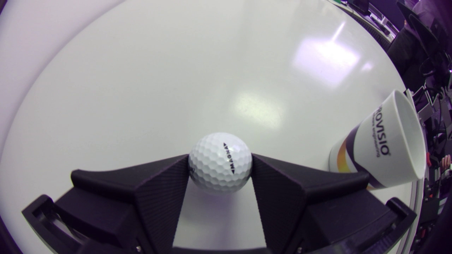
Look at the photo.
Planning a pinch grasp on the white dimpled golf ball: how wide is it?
Roughly 4.9 centimetres
